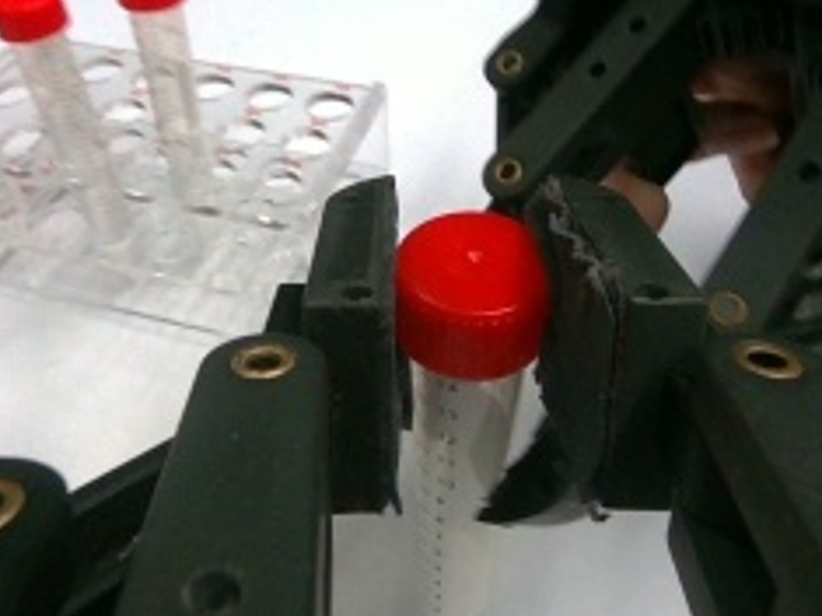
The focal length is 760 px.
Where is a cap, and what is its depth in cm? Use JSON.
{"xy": [473, 278], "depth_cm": 8.5}
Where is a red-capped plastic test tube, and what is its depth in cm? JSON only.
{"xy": [29, 15], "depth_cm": 21.7}
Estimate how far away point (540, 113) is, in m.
0.14
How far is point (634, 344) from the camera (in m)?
0.07
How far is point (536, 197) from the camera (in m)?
0.10
